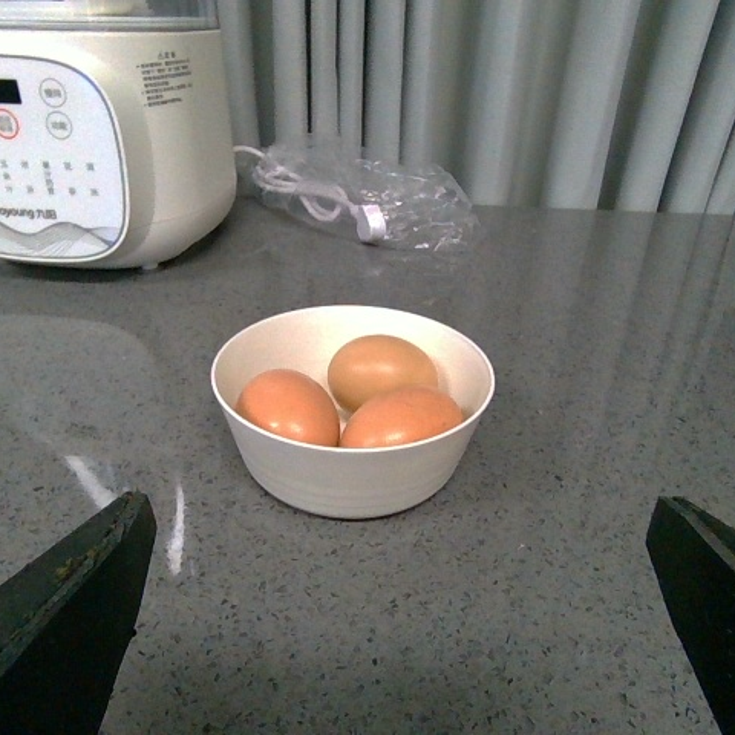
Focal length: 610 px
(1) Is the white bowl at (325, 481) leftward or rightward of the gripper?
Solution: Left!
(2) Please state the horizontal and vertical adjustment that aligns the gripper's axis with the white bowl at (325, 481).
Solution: Left by 1.4 cm / down by 7.6 cm
